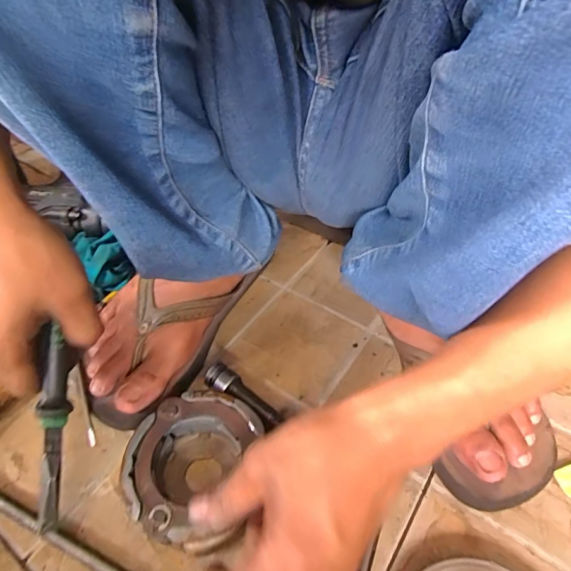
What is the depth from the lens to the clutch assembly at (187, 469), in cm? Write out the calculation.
Opposite edges: (195, 391), (196, 556)
True span parallel to the image plane ≈ 11.9 cm
Span in the image = √((196 − 195)² + (556 − 391)²) = 165 px
Focal length ≈ 430 px
Distance = focal length × true span / span in the image = 430 × 11.9 / 165 = 31.0 cm
